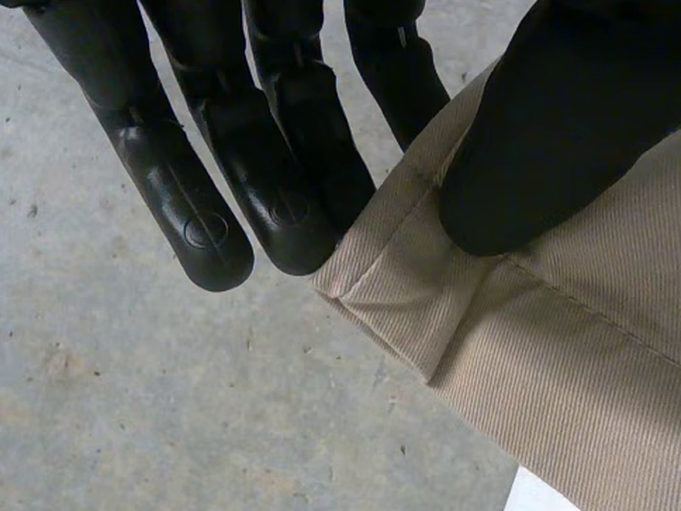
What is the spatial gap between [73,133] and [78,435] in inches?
10.78

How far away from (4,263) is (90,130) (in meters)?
0.143

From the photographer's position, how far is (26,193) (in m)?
0.514

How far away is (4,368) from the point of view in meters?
0.488

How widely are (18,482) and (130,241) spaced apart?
226mm

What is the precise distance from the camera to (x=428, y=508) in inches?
18.28

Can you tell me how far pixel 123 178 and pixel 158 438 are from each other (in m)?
0.236

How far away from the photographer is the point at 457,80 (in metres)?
0.531

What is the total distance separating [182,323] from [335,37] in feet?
1.001

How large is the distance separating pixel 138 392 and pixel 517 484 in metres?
0.336

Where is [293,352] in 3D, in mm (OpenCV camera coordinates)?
(-41, 86, 488)

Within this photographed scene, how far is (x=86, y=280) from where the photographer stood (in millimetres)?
500

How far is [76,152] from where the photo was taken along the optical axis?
0.520 metres

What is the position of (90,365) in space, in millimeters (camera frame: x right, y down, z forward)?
(-219, 97, 487)

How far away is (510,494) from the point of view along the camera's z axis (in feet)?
1.517

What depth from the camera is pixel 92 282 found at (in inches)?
19.68

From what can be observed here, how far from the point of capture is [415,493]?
466mm

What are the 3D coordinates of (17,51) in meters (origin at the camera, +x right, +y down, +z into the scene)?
(-0.304, -0.192, 0.538)
